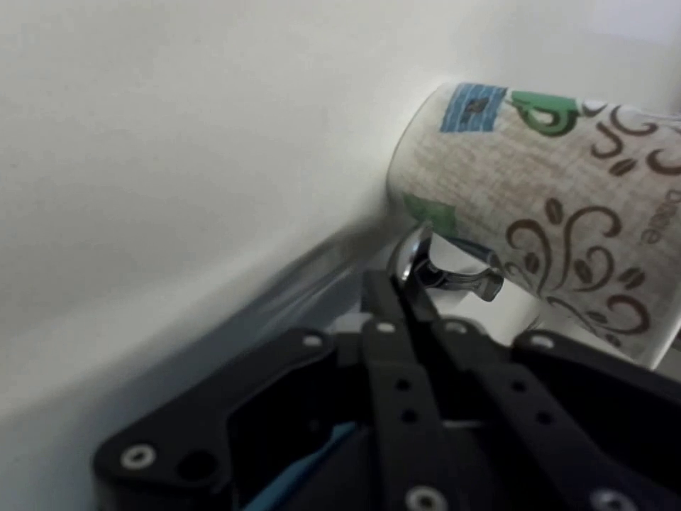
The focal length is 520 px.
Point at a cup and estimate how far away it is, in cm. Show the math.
Location: (587, 185)
Endpoints: (511, 280), (619, 106)
Size in the image = sqrt((619 - 511)^2 + (280 - 106)^2) = 205 px
True size: about 6.9 cm
Distance from the camera = focal length * true size / size in the image = 520 * 6.9 / 205 = 17.5 cm
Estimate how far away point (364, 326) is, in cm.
12.9
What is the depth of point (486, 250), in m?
0.199
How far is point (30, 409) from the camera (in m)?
0.145
